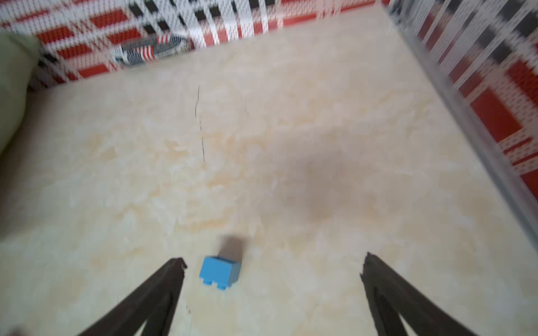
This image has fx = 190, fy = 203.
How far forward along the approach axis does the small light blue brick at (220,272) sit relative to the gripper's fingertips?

6 centimetres forward.

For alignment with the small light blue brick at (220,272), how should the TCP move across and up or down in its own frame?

5 centimetres left and 9 centimetres down.

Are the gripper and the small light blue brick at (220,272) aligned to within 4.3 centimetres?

no

